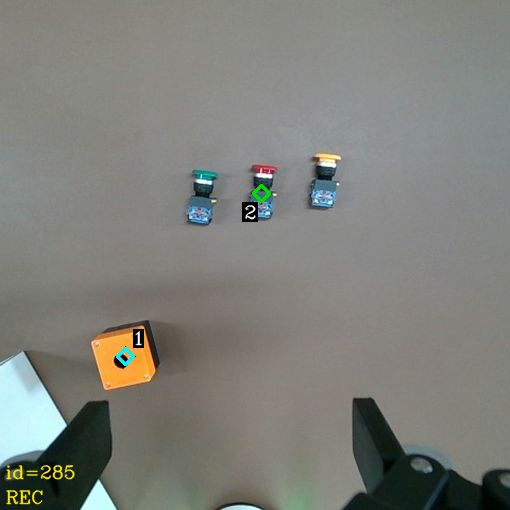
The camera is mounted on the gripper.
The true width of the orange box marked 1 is 9 cm.
